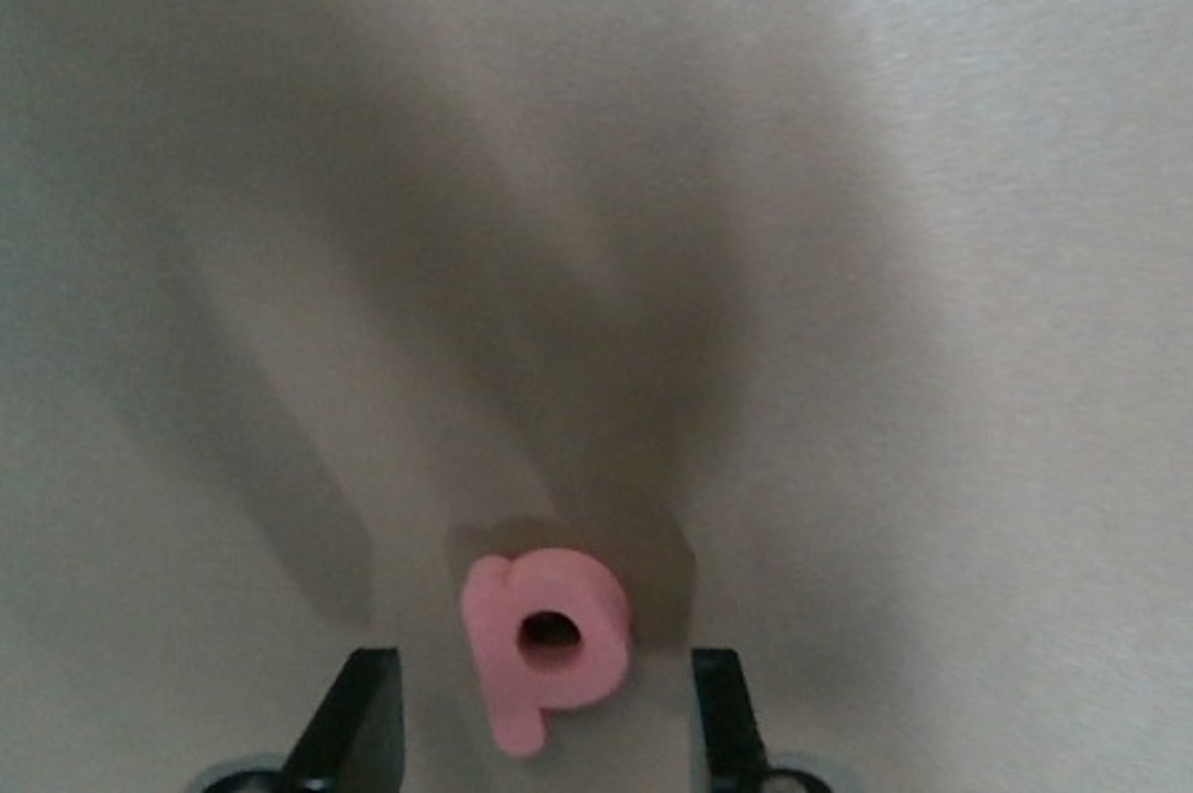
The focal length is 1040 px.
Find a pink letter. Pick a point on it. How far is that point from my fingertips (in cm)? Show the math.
Where the fingertips would meet: pixel (542, 704), depth ≈ 16.4 cm
Pink letter: pixel (541, 610), depth ≈ 15.8 cm
Ahead = object depth − fingertip depth = 15.8 − 16.4 = -0.6 cm
Right of the fingertips ≈ 0.0 cm
Down from the fingertips ≈ -1.7 cm
Straight-line distance = √(ahead² + right² + down²) = √((-0.6)² + 0.0² + (-1.7)²) = 1.8 cm
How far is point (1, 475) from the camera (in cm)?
16.6
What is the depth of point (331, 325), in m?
0.15
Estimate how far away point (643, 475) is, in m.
0.16
